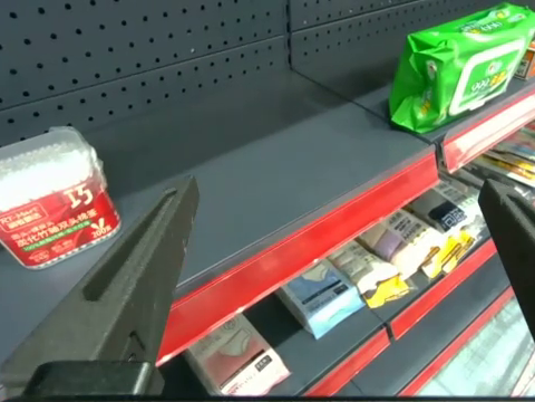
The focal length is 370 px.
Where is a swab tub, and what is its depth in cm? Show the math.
Pixel: (39, 195)
Edge pixels: (15, 143), (57, 261)
Size in the image = sqrt((57 - 15)^2 + (261 - 143)^2) = 125 px
Physical size: about 10.0 cm
Distance from the camera = focal length * physical size / size in the image = 370 * 10.0 / 125 = 29.6 cm
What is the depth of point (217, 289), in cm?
30.5
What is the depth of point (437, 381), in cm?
113.1
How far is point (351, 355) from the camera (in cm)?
68.0
